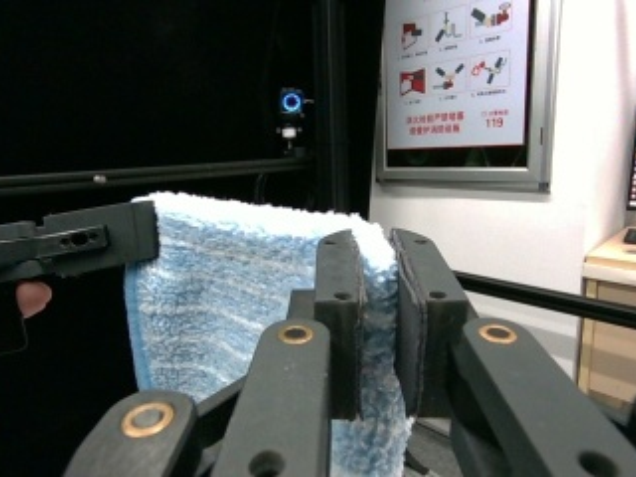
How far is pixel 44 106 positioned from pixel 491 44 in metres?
1.166

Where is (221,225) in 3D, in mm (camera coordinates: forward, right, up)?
(163, -36, 5)

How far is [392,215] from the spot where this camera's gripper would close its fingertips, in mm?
1534

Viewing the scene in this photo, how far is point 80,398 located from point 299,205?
0.867 meters

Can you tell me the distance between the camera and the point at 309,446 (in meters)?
0.046

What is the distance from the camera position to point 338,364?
7.8cm

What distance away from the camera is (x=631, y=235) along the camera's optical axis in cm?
126.0

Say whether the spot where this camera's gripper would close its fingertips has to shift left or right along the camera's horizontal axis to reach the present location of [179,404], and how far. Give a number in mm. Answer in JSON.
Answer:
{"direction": "left", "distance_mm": 31}

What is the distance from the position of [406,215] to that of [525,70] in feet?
1.995

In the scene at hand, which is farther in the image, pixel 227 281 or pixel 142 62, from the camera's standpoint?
pixel 142 62

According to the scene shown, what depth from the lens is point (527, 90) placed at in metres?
1.175

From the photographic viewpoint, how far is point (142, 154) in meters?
1.132

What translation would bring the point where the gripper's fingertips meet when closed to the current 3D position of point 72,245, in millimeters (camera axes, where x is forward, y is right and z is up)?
(54, -106, 4)

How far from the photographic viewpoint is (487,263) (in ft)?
4.498

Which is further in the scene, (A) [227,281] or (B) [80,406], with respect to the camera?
(B) [80,406]

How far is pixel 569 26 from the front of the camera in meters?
1.098

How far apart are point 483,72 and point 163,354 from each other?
132.1 cm

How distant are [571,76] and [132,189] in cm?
120.5

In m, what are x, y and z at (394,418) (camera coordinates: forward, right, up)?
(0.096, 0.017, -0.040)

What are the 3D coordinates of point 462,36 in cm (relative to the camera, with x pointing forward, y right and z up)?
(128.1, 43.6, 60.9)

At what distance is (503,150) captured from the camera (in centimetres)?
125.6

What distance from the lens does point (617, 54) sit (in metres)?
1.186

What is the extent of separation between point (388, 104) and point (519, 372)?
5.105 feet

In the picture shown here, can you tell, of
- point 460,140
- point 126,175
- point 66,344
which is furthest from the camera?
point 460,140

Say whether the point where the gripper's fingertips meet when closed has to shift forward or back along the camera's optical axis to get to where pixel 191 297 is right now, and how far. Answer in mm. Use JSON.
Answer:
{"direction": "forward", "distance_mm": 65}

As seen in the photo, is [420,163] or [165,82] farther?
[420,163]

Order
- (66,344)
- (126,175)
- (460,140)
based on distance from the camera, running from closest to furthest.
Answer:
(126,175) → (66,344) → (460,140)
